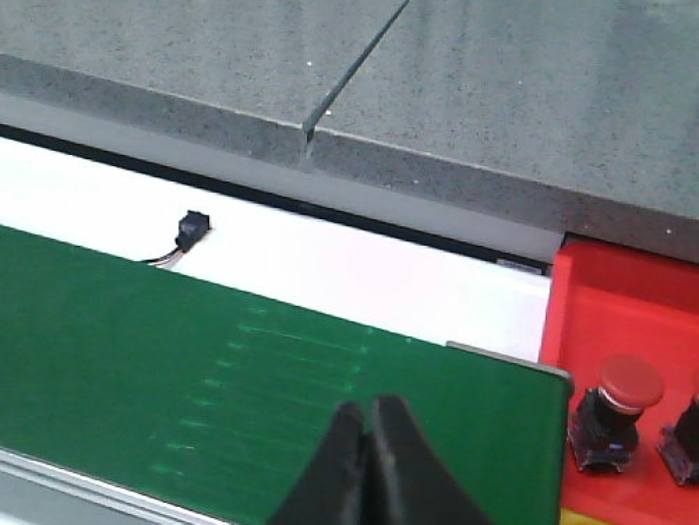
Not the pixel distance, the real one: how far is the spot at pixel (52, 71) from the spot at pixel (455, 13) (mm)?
About 437 millimeters apart.

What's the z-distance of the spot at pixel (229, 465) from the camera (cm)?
It's roughly 35.1 centimeters from the lens.

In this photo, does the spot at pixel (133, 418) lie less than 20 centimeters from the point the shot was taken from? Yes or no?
No

